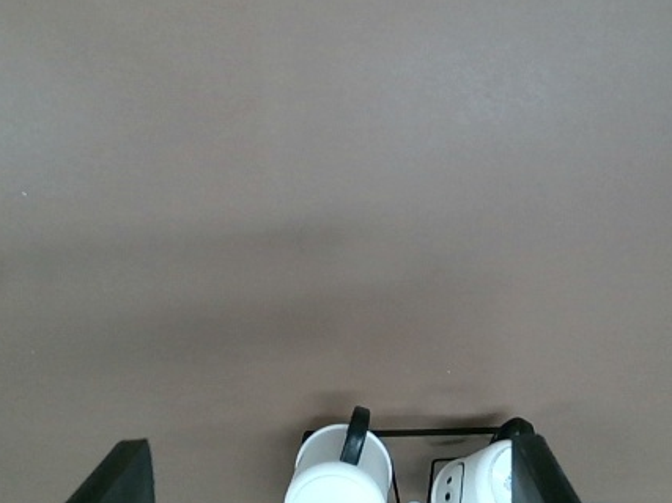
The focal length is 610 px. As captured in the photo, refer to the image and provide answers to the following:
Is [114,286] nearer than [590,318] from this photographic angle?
No

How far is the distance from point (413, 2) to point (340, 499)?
0.459m

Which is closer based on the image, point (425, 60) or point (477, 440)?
point (425, 60)

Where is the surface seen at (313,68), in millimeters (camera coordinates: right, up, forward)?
(-21, 181, 595)

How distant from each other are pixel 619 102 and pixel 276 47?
13.40 inches

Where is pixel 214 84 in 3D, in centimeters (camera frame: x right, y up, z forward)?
(-12.0, 16.7, 60.7)

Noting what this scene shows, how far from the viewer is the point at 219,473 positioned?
0.679 metres

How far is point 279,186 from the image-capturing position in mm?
619

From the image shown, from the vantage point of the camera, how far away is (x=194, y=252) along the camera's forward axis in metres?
0.639

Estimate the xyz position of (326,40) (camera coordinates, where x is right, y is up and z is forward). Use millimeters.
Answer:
(-9, 207, 589)

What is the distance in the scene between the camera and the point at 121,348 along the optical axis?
2.183 feet

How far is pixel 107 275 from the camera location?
2.142ft

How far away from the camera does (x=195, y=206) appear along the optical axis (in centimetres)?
63.1

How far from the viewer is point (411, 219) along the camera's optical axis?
611 millimetres

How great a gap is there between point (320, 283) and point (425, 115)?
7.91 inches

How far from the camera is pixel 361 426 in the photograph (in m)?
0.552

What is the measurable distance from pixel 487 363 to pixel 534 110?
262mm

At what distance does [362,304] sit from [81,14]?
40.4 cm

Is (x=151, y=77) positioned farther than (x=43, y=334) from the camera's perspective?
No

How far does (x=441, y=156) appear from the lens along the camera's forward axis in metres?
0.598

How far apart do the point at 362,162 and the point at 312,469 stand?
0.951 feet
